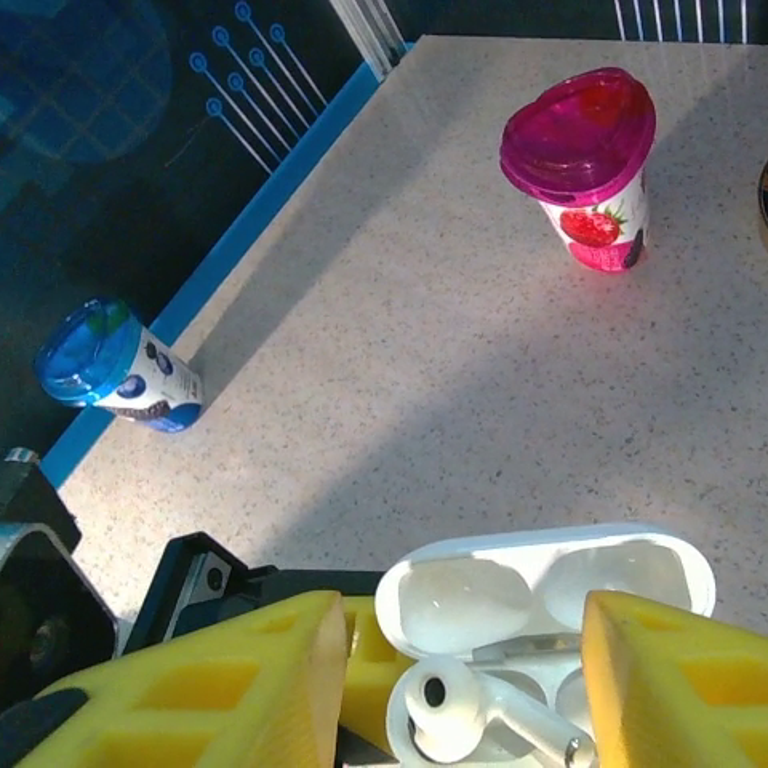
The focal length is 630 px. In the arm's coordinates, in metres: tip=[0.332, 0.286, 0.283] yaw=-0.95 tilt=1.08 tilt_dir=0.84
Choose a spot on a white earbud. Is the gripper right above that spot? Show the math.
White earbud: pixel (453, 700)
Spot straight below the gripper: (515, 652)
Error right in the picture ~ -0.011 m
Error up in the picture ~ -0.007 m
Picture right, in the arm's axes = (cos(yaw), sin(yaw)) = (cos(-0.95), sin(-0.95)) = (0.582, -0.813)
Picture up, in the arm's axes = (-sin(yaw), cos(yaw)) = (0.813, 0.582)
Move = error right * picture right + error up * picture up = -0.011 * (0.582, -0.813) + (-0.007) * (0.813, 0.582) = (-0.012, 0.005) m
New position = tip + move = (0.332, 0.286) + (-0.012, 0.005) = (0.320, 0.291) m
Length of the move = sqrt((-0.012)**2 + 0.005**2) = 0.013 m
Lined up (within 0.02 m)? 0.013 < 0.02, so yes
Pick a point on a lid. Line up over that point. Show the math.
Lid: pixel (573, 144)
Spot straight below the gripper: (515, 652)
Error right in the picture ~ 0.012 m
Error up in the picture ~ 0.302 m
Picture right, in the arm's axes = (cos(yaw), sin(yaw)) = (cos(-0.95), sin(-0.95)) = (0.582, -0.813)
Picture up, in the arm's axes = (-sin(yaw), cos(yaw)) = (0.813, 0.582)
Move = error right * picture right + error up * picture up = 0.012 * (0.582, -0.813) + 0.302 * (0.813, 0.582) = (0.253, 0.166) m
New position = tip + move = (0.332, 0.286) + (0.253, 0.166) = (0.585, 0.452) m
Length of the move = sqrt(0.253**2 + 0.166**2) = 0.303 m
Lined up before the move (within 0.02 m)? 0.303 >= 0.02, so no
